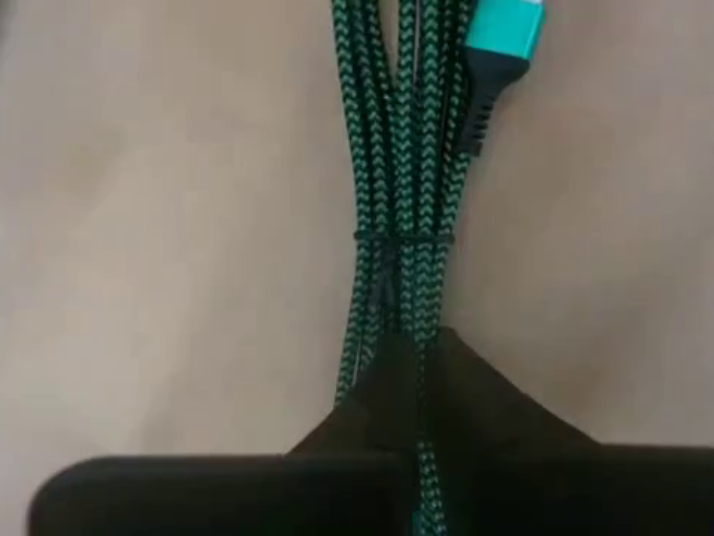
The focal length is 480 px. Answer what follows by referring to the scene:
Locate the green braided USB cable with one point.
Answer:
[399, 194]

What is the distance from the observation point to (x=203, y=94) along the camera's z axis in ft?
0.367

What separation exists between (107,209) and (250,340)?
5.1cm

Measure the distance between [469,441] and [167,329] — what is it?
0.084 meters

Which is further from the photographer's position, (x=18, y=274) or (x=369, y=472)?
(x=18, y=274)

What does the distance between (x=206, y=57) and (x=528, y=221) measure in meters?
0.080

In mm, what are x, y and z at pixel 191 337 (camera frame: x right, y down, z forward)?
(-41, 17, 120)

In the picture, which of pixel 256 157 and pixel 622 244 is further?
pixel 256 157

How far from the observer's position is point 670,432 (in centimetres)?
8.7

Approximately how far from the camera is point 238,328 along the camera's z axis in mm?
115

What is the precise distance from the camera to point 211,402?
120mm

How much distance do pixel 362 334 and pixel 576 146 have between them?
0.056 meters

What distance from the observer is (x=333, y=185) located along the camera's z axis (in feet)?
0.341

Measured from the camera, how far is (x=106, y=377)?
131 mm

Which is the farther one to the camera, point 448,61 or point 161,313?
point 161,313

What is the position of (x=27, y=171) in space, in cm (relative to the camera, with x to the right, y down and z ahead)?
(-8.8, -2.6, 13.2)

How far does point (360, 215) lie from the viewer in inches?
3.96

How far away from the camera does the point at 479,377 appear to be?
0.081 meters
